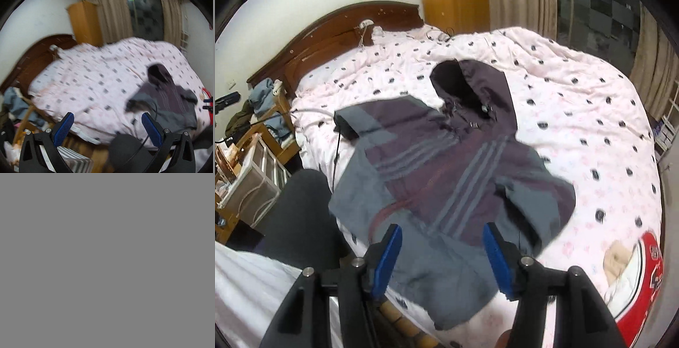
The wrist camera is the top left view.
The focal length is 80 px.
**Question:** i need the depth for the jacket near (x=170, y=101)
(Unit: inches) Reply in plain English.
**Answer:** The jacket near (x=170, y=101) is at a depth of 14.5 in.

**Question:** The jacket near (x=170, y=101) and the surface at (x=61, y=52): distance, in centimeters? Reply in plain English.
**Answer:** Straight-line distance, the jacket near (x=170, y=101) to the surface at (x=61, y=52): 154.3 cm.

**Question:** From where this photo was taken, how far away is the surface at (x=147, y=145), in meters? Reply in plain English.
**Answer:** The surface at (x=147, y=145) is at a depth of 0.305 m.

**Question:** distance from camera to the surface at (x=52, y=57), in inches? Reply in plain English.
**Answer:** Looking through the camera, the surface at (x=52, y=57) is about 40.2 in away.

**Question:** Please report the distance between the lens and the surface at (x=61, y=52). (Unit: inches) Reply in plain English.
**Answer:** The depth of the surface at (x=61, y=52) is 44.3 in.

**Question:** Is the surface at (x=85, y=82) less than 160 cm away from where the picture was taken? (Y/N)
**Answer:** Y

